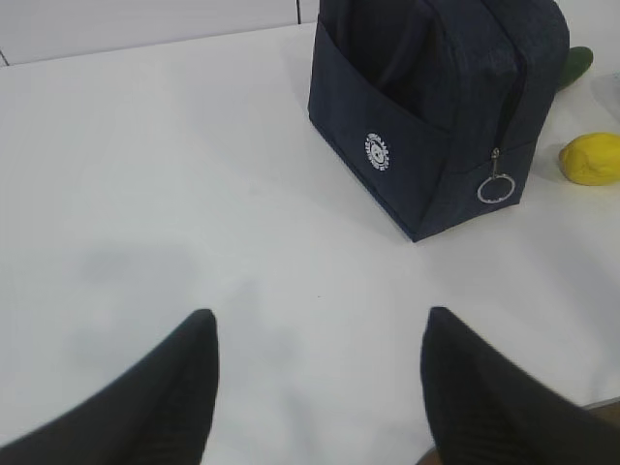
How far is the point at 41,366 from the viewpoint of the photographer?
1.248 feet

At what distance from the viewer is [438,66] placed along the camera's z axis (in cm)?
34.0

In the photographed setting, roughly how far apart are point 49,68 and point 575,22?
0.732 m

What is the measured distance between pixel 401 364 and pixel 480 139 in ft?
0.609

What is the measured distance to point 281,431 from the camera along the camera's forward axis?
1.133ft

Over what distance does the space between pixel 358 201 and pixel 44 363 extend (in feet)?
1.014

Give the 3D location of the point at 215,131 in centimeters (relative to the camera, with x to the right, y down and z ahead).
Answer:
(-11.0, -10.0, 55.7)

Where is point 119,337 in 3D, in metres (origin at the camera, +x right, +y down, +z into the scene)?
(-0.156, 0.099, 0.395)

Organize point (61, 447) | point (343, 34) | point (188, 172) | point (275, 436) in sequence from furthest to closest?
1. point (188, 172)
2. point (343, 34)
3. point (275, 436)
4. point (61, 447)

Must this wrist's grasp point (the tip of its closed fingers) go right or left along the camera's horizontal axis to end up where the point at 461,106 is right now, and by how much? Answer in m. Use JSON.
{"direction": "right", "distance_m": 0.105}

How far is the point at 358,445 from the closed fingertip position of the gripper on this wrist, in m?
0.256

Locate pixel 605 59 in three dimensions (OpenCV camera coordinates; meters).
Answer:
(0.385, -0.205, 0.625)

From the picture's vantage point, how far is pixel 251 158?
0.526m

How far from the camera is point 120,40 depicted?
2.166ft

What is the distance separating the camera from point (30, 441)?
66 mm

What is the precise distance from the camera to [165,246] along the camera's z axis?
45.2 cm

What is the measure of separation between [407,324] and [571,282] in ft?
0.495

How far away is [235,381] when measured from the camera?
36.9cm

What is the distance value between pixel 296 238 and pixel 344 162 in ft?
0.369

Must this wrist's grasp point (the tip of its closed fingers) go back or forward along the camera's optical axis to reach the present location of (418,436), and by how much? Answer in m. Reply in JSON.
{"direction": "forward", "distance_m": 0.221}

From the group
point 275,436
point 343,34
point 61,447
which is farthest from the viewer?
point 343,34

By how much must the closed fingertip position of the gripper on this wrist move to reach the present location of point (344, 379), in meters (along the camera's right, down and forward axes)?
(0.024, 0.093, 0.248)

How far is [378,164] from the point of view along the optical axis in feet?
1.448

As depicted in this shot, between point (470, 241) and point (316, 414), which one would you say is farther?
point (470, 241)

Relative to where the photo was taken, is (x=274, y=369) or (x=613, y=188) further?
(x=613, y=188)

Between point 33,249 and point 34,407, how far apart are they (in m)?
0.156

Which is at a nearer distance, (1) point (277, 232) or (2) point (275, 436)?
(2) point (275, 436)
